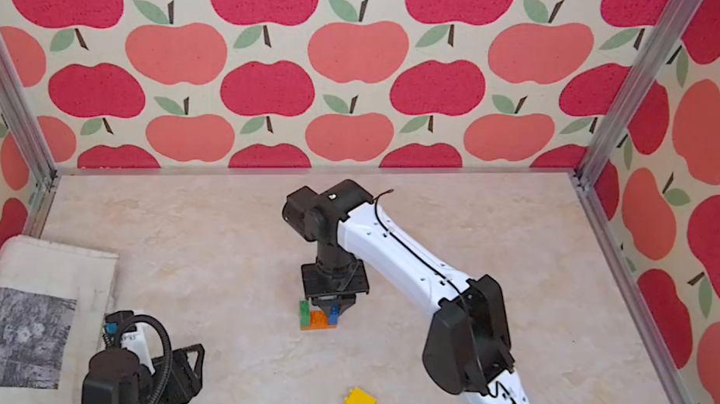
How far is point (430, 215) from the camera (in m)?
1.163
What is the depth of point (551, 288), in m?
1.052
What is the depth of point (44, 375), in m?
0.888
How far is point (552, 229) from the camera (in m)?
1.137
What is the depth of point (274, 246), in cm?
111.4
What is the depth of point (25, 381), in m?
0.871
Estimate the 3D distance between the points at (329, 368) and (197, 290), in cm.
28.5
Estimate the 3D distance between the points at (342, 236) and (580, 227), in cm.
65.4
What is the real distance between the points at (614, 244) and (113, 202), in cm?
104.3
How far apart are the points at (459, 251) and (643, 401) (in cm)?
38.4
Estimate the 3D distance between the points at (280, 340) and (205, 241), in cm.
27.0
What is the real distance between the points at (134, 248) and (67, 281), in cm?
16.1
